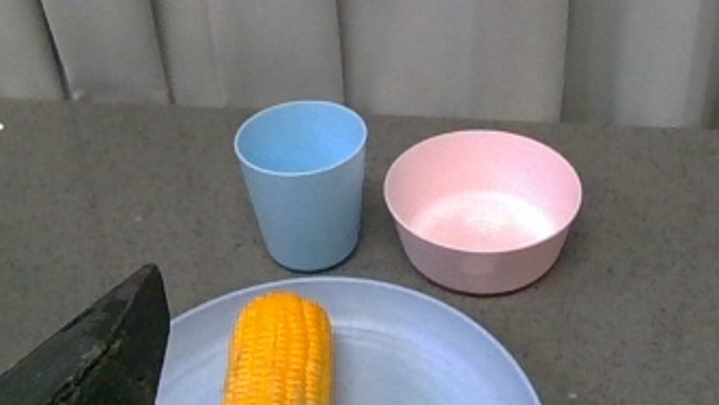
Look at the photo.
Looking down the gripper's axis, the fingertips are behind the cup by 31.2 centimetres.
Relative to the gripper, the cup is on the left.
